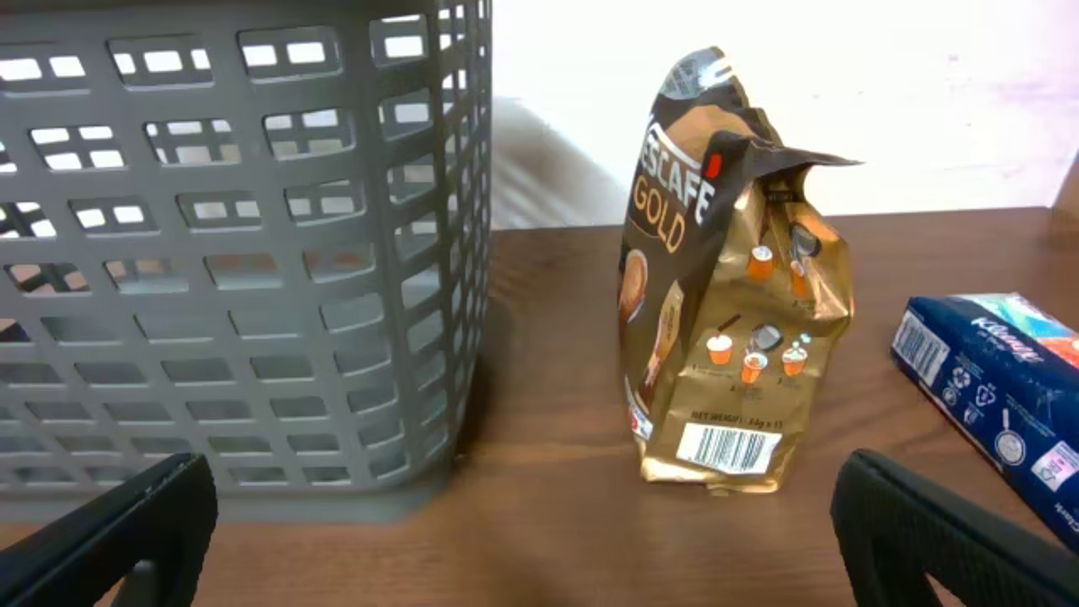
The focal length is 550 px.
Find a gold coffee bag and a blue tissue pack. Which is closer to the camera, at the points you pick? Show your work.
Gold coffee bag: at (735, 297), depth ≈ 24.4 cm
Blue tissue pack: at (987, 353), depth ≈ 30.7 cm
Comparison: 24.4 < 30.7
Closer to the camera: gold coffee bag
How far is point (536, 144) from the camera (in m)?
0.595
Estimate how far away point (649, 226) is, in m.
0.328
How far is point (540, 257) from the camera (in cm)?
56.8
